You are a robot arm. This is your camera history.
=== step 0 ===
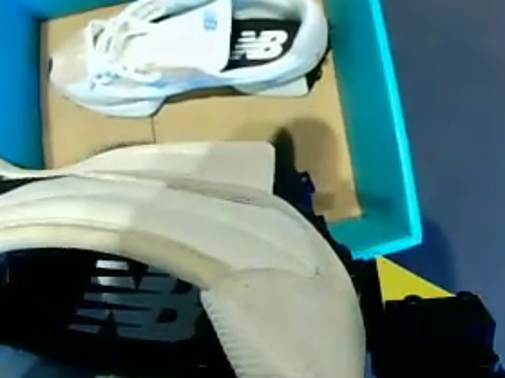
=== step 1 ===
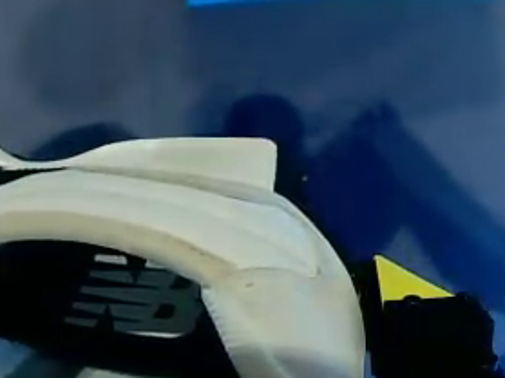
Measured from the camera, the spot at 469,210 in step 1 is 0.408 metres away.
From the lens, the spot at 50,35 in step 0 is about 0.395 metres away.
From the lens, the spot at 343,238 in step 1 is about 0.397 metres away.
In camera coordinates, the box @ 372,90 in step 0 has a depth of 0.305 metres.
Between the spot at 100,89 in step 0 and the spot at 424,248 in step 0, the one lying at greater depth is the spot at 424,248 in step 0.
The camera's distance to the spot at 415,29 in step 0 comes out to 0.410 metres.
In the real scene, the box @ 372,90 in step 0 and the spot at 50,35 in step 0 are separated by 0.382 metres, point to point.
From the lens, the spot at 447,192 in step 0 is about 0.419 metres away.
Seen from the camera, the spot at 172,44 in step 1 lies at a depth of 0.354 metres.
